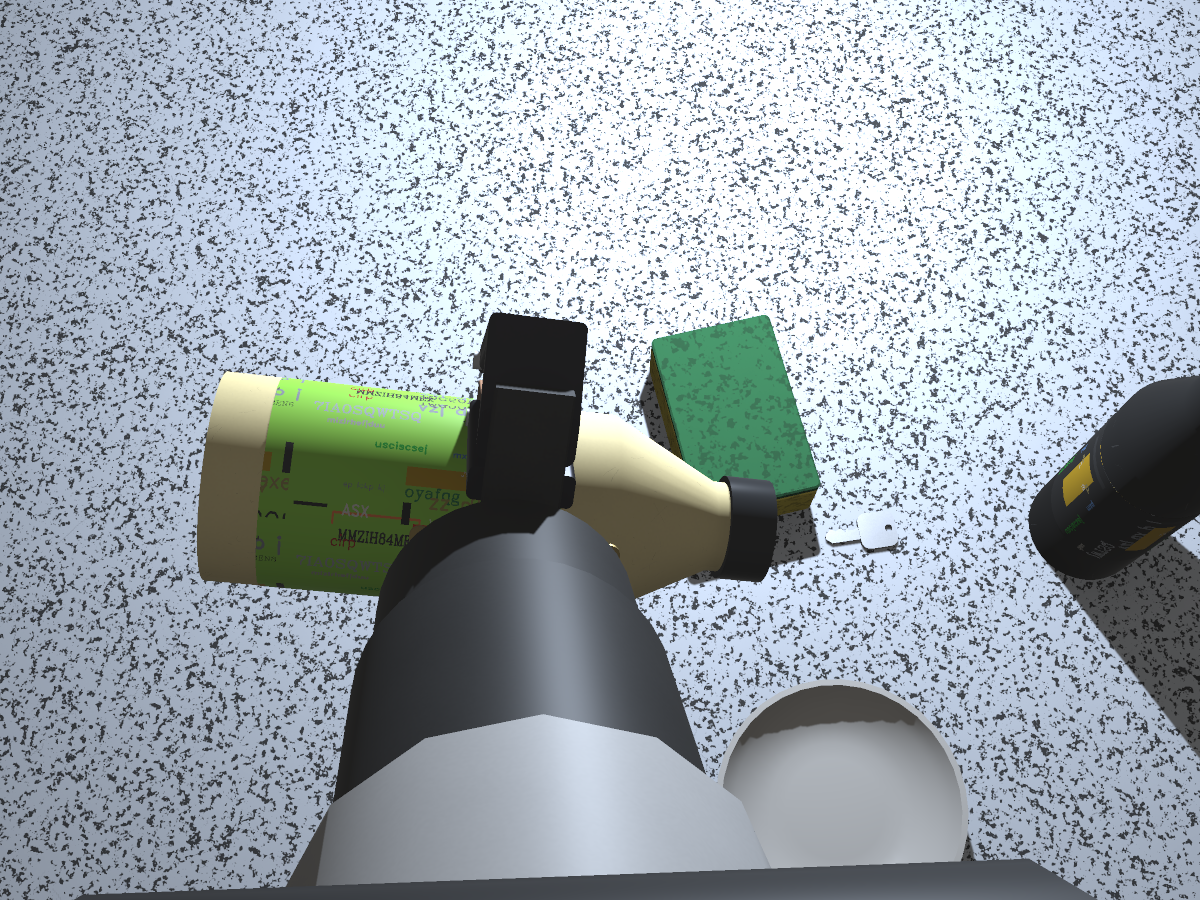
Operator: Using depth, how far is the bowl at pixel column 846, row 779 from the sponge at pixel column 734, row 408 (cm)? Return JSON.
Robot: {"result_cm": 20.1}
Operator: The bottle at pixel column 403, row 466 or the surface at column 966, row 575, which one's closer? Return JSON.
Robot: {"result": "bottle at pixel column 403, row 466"}
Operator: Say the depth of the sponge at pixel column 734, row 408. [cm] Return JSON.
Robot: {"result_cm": 72.3}
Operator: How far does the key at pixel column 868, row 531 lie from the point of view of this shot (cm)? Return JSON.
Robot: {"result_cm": 73.8}
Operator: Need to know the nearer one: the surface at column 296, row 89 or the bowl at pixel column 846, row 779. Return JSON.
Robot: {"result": "bowl at pixel column 846, row 779"}
